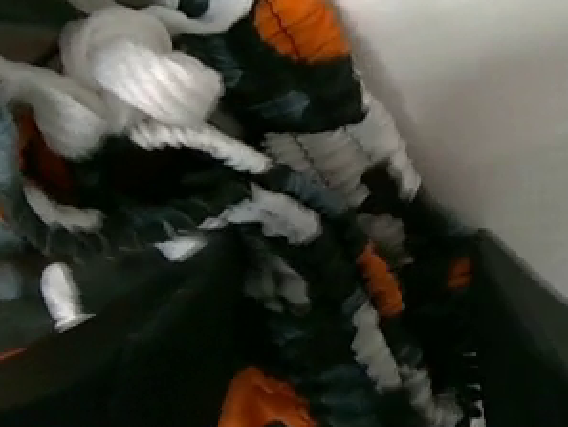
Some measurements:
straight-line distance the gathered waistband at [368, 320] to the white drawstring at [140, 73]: 5.5cm
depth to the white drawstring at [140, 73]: 11.0cm
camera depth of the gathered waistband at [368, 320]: 12.8cm
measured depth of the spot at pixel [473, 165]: 13.8cm
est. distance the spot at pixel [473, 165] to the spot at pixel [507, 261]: 2.4cm
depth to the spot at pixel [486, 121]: 13.1cm
